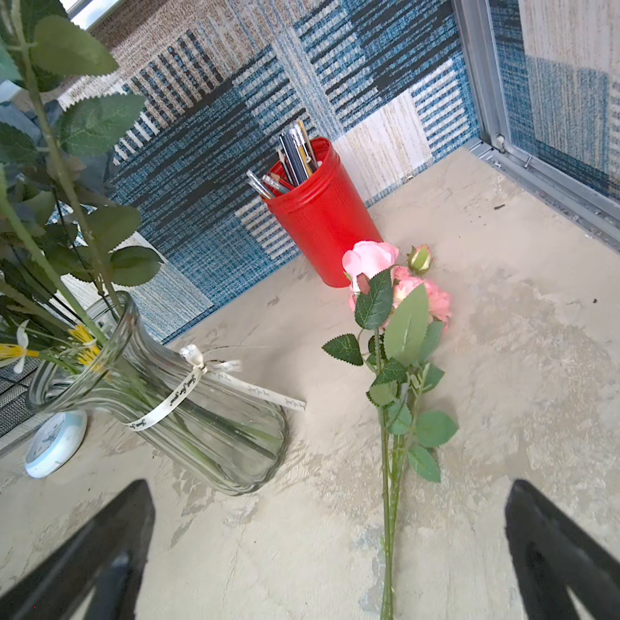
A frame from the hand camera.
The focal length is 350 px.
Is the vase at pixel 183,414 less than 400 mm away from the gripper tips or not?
Yes
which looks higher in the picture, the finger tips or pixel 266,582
The finger tips
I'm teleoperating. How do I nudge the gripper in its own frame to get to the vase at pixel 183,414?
13.8 cm left, 12.3 cm down, 16.6 cm forward
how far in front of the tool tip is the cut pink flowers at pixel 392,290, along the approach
25.2 cm
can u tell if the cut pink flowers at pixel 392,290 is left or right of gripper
Right
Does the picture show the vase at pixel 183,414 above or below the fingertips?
Above
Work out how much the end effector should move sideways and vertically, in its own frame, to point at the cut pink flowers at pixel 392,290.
4.8 cm right, 5.2 cm down
